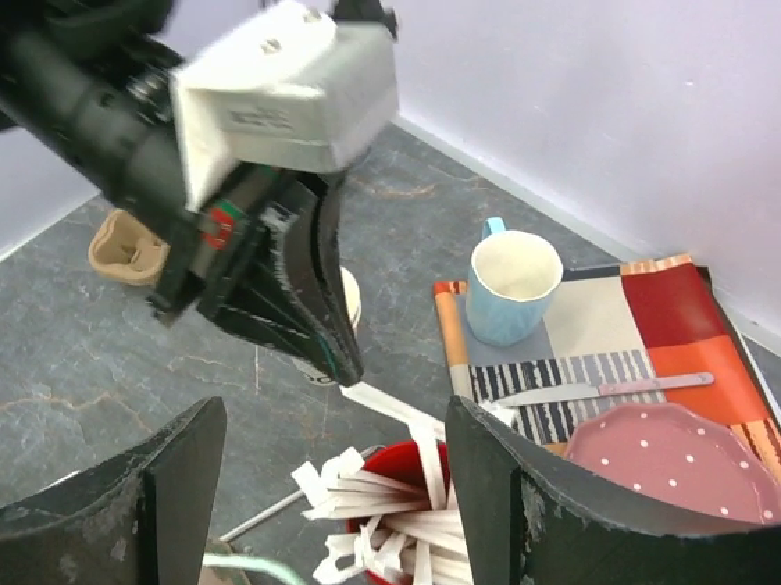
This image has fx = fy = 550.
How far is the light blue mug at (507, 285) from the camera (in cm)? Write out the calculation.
Real size ≈ 12.0 cm
Edge pixels: (481, 341), (531, 234)
Size in the image = √((531 − 481)² + (341 − 234)²) = 118 px
Distance = focal length × real size ÷ size in the image = 550 × 12.0 ÷ 118 = 55.9 cm
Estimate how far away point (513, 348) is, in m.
0.587
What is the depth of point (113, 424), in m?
0.586
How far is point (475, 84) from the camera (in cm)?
67.4
